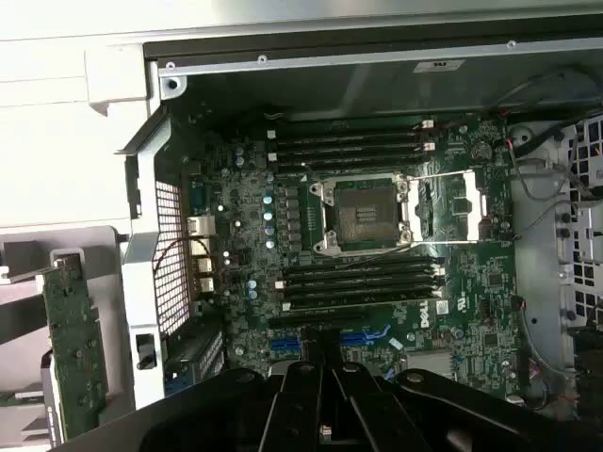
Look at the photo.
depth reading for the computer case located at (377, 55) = 0.202 meters
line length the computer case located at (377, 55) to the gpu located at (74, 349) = 0.323 meters
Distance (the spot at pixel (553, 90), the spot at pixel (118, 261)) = 0.425 meters
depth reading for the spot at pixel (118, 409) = 0.354 meters
